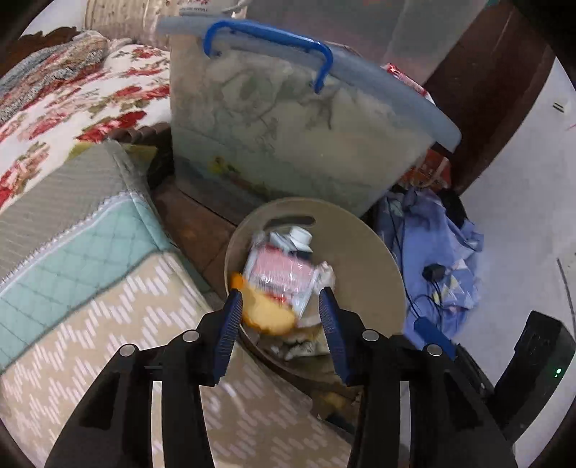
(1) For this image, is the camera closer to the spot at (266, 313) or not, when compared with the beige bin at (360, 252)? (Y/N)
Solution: Y
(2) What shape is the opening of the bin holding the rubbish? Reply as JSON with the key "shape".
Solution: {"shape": "round"}
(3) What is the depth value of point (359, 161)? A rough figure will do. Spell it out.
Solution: two hundred fifty-three millimetres
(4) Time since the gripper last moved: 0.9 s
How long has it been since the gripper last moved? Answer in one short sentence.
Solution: The gripper last moved 0.9 s ago.
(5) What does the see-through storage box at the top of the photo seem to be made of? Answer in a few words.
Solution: Clear plastic
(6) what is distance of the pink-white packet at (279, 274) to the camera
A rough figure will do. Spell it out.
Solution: two hundred forty-three millimetres
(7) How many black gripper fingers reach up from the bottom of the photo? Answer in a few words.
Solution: Two fingers
